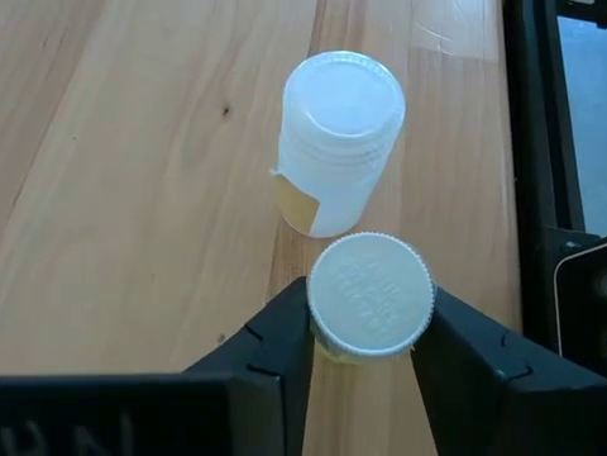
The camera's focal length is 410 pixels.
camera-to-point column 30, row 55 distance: 0.178 m
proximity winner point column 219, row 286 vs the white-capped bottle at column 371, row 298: the white-capped bottle at column 371, row 298
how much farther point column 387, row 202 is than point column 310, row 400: 0.030 m
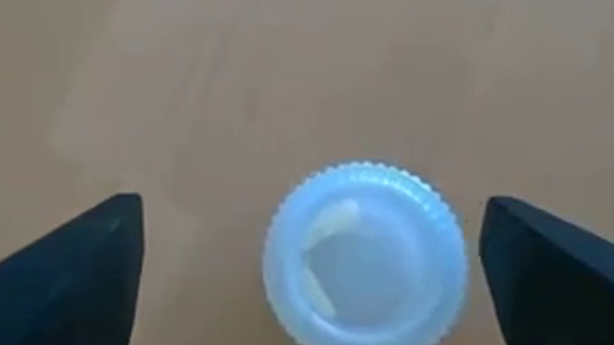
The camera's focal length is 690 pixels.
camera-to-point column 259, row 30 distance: 0.176 m
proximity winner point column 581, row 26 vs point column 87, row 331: point column 87, row 331
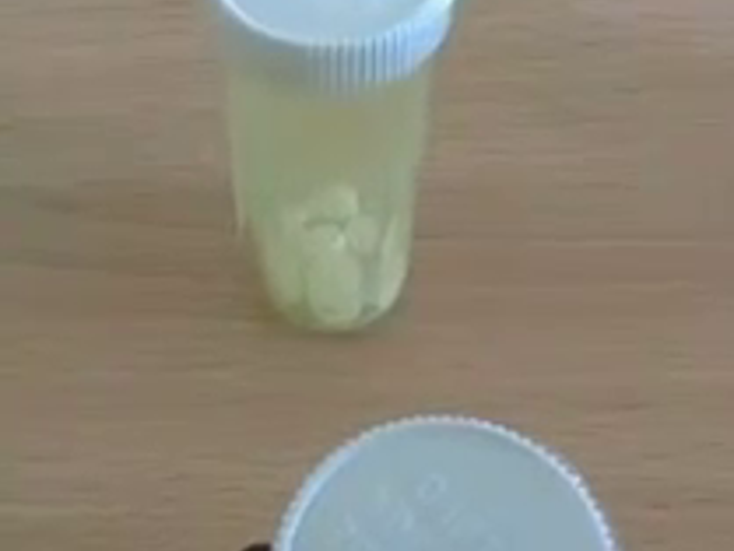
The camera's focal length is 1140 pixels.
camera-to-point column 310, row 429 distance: 0.159 m
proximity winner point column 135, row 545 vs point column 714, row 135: point column 135, row 545
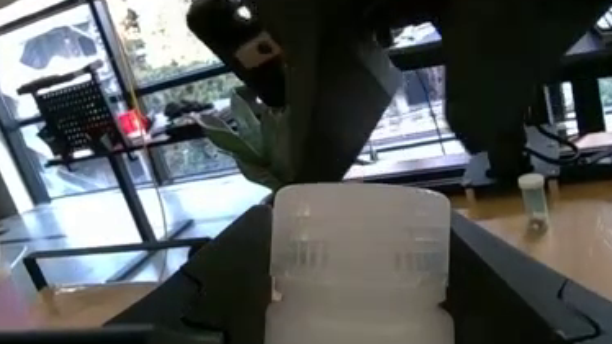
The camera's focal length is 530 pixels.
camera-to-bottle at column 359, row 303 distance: 0.083 m
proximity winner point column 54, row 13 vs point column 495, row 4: point column 495, row 4
